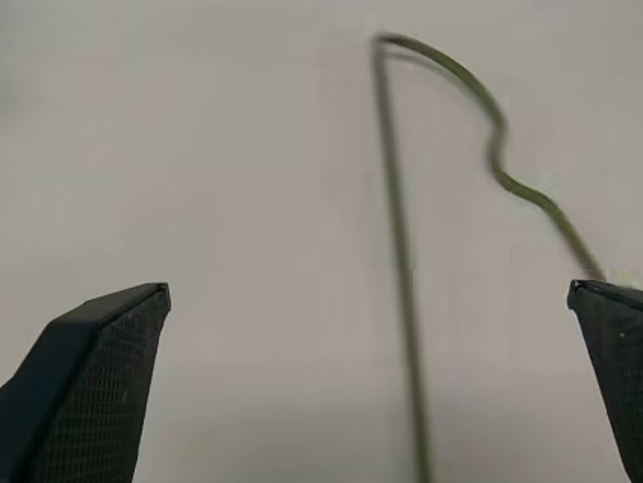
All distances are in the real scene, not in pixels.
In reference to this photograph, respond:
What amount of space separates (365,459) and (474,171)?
0.117 m

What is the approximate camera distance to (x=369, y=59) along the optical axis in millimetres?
246

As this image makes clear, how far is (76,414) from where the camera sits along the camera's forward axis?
0.214 feet

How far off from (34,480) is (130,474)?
0.027 meters

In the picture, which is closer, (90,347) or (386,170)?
(90,347)

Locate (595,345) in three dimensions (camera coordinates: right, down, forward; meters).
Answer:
(0.044, 0.017, 0.096)

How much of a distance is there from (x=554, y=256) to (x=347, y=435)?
101 mm

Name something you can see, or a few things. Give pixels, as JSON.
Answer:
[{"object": "thin olive wire hanger", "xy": [400, 262]}]

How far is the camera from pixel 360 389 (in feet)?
0.550

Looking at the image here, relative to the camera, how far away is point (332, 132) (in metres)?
0.220

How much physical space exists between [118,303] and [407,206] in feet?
0.451

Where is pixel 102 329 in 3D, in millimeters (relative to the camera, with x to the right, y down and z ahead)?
(-28, 11, 75)

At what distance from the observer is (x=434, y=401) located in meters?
0.170

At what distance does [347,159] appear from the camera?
21.5cm

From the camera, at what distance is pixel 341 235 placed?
197 mm

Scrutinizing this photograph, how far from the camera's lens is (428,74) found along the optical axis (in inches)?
9.80

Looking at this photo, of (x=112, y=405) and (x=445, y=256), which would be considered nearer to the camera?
(x=112, y=405)

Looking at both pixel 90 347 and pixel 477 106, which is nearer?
pixel 90 347
